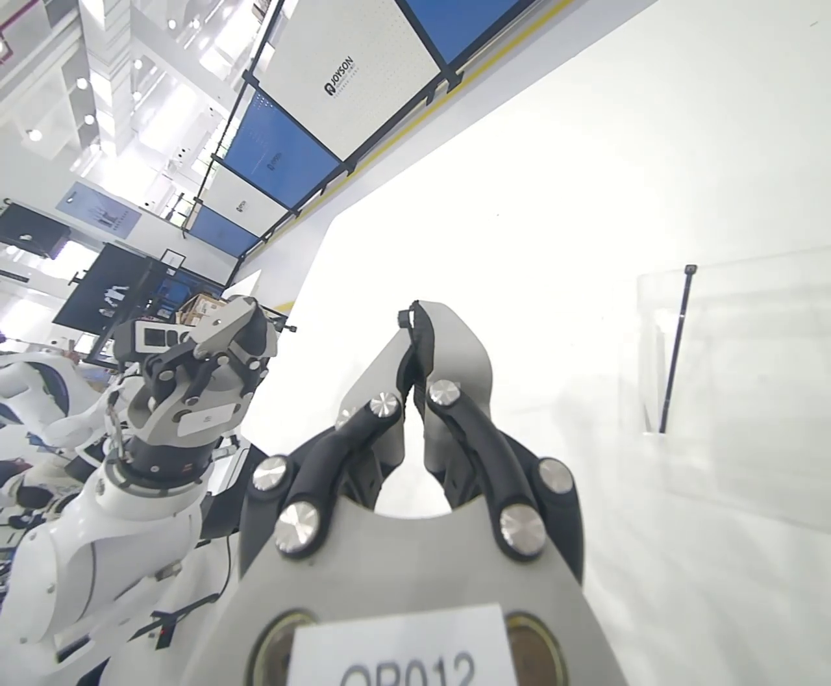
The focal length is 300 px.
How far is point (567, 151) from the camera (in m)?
0.310
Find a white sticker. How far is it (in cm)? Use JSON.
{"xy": [200, 420], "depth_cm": 22.5}
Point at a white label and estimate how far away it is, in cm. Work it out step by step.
Pixel: (445, 646)
Edges: (293, 645), (508, 645)
Size in the image = 508 - 293 = 215 px
Actual size ≈ 3.4 cm
Distance from the camera = focal length × actual size / size in the image = 300 × 3.4 / 215 = 4.7 cm
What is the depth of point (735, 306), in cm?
17.4
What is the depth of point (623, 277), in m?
0.223
